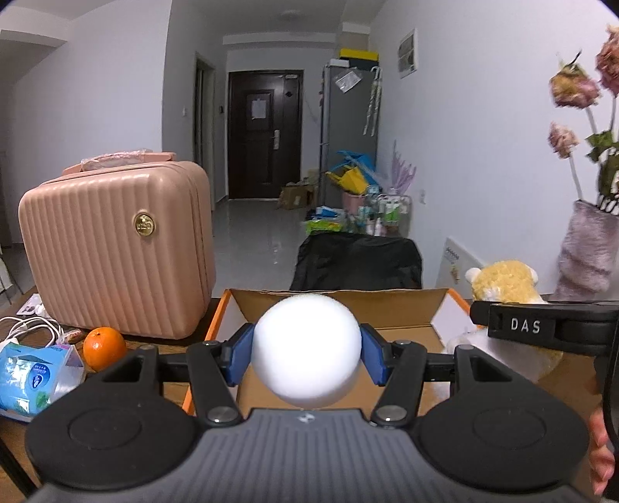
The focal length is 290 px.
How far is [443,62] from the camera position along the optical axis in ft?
3.862

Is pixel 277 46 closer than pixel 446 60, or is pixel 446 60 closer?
pixel 446 60

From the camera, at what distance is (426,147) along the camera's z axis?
1.568 meters

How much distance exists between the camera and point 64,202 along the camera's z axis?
262mm

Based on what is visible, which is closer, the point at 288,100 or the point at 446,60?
the point at 446,60

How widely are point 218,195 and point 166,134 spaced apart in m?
1.835

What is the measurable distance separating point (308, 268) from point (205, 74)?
134.74 inches

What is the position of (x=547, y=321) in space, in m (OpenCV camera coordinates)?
(0.113, 0.029, 0.099)

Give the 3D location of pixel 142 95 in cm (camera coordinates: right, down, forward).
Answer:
(-145.0, -142.7, 192.8)

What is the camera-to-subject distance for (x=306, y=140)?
4231 mm

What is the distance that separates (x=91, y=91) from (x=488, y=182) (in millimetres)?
3189

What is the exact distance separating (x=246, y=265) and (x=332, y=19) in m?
3.246

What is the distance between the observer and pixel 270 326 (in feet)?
0.421

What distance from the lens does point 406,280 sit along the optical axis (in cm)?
108.5

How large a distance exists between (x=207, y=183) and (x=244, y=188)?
4.320 m

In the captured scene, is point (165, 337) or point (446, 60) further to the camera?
point (446, 60)

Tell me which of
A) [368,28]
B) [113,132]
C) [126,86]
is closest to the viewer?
[126,86]

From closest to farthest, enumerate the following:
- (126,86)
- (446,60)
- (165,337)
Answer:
(165,337)
(446,60)
(126,86)

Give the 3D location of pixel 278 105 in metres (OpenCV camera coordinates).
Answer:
(-0.455, -2.347, 3.975)

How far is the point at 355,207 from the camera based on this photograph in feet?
8.067

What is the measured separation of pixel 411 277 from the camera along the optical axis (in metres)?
1.076

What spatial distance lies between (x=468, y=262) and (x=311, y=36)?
3.948 m

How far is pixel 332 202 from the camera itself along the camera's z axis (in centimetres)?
287.1
